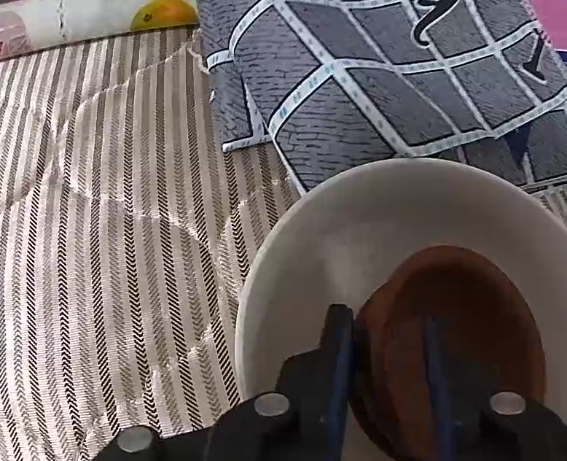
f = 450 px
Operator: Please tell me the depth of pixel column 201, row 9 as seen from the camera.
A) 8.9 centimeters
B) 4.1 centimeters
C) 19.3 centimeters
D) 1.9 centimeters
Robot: C
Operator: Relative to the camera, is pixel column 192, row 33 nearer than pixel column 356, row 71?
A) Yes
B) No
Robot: B
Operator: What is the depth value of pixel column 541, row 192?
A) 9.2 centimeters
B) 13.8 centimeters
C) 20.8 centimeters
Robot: C
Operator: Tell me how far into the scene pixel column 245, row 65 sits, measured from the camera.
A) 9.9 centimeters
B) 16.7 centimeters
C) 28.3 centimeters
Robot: B
